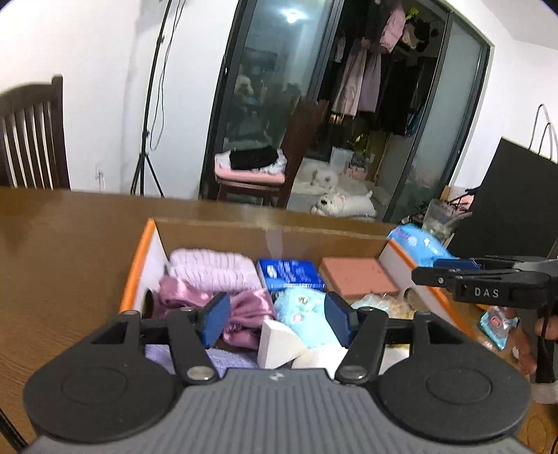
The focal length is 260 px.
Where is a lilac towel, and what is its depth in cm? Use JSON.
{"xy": [209, 269], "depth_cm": 26.4}
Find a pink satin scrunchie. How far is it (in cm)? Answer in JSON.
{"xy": [244, 314], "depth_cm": 22.3}
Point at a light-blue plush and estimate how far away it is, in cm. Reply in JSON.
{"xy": [307, 314], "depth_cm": 24.6}
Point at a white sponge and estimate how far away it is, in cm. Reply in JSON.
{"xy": [279, 346], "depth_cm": 19.9}
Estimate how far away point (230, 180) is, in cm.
138.7
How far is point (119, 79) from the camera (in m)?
1.11
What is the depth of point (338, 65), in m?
2.51
